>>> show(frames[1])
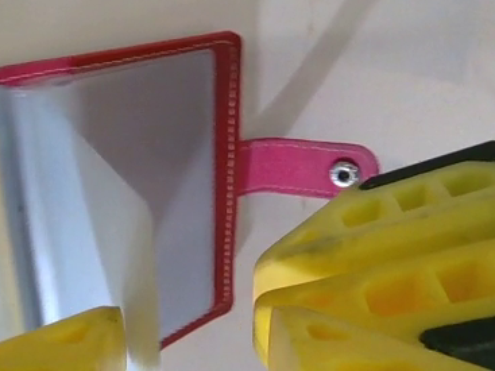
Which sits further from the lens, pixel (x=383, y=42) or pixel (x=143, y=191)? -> Pixel (x=383, y=42) is more distant.
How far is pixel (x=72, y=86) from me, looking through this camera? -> That's 12.2 cm.
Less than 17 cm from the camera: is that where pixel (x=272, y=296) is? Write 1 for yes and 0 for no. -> 1
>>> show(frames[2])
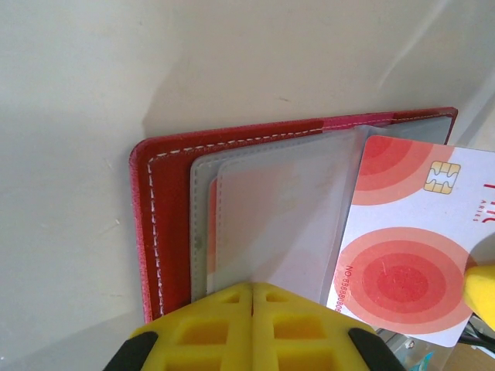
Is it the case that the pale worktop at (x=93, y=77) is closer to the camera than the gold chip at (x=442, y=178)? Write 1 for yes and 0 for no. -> 1
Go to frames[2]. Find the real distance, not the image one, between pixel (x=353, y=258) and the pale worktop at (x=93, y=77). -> I'd say 11.2 cm.
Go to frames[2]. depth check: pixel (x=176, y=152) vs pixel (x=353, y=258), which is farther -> Pixel (x=353, y=258) is further.
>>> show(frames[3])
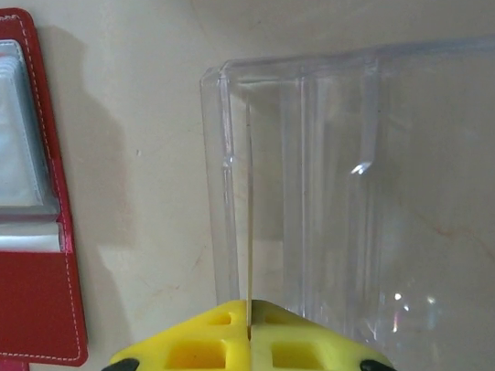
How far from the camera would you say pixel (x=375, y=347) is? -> I'd say 15.1 cm.
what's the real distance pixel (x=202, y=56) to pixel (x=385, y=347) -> Best guess: 13.9 cm.
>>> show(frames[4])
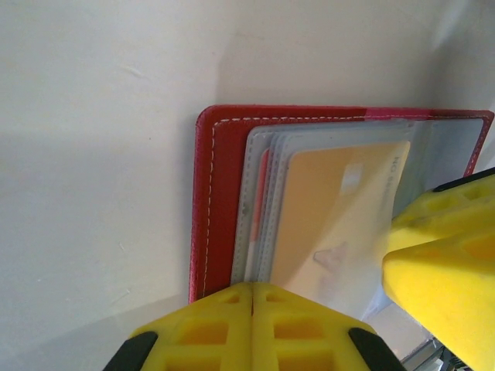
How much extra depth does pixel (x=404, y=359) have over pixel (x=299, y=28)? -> About 16.3 cm.
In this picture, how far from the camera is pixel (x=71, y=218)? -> Around 6.3 cm.
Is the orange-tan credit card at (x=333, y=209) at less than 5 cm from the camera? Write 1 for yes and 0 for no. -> 0
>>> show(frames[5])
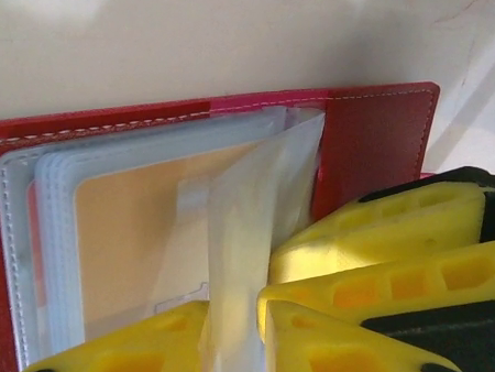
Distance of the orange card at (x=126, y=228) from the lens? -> Depth: 8.7 cm.
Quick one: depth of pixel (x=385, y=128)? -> It's roughly 14.9 cm from the lens.
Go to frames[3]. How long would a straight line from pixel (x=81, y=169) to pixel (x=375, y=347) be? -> ~14.6 cm
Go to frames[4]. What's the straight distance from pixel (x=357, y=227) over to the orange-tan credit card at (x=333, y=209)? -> About 1.8 cm apart.
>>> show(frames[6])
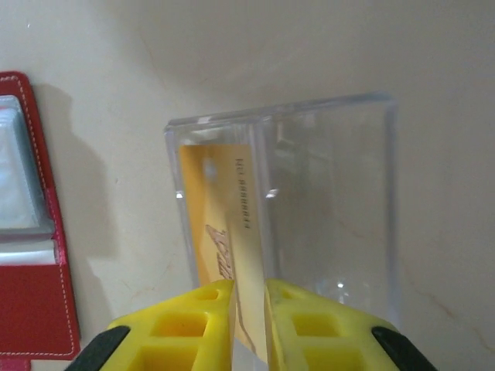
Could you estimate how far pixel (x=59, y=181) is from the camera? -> Roughly 15.9 cm from the viewpoint.
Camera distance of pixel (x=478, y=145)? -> 13.2 cm or so.
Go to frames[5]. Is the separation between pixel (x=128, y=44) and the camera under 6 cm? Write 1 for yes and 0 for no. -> 0
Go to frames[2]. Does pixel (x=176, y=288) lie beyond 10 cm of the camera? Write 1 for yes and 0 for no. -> 0
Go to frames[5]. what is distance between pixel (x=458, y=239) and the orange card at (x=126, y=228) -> ~8.9 cm
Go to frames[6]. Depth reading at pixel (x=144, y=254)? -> Pixel (x=144, y=254) sits about 16.3 cm away.
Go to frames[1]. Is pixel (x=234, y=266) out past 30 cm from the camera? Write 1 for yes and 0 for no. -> 0
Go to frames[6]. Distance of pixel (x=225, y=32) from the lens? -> Approximately 13.4 cm.
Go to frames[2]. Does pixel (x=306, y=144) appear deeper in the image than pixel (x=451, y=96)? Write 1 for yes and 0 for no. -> 0
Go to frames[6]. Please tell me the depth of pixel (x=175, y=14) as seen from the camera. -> Somewhere near 13.5 cm.
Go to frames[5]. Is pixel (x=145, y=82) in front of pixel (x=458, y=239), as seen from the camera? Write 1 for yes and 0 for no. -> 1
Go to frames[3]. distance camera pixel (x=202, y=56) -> Pixel (x=202, y=56) sits about 13.3 cm away.
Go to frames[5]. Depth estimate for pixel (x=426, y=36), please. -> 15.4 cm or so.
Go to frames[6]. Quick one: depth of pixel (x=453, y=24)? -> Somewhere near 12.3 cm.
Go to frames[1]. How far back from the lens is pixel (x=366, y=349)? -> The depth is 7.7 cm.
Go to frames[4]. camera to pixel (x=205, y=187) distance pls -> Around 7.1 cm.
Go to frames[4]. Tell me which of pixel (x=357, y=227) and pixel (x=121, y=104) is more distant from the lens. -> It would be pixel (x=357, y=227).
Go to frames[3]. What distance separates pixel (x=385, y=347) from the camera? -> 15.1 cm.
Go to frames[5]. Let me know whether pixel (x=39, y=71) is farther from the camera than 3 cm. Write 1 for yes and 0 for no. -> 1
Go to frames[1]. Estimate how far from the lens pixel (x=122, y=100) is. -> Approximately 13.6 cm.
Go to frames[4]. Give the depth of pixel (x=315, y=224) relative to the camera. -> Maybe 9.3 cm.
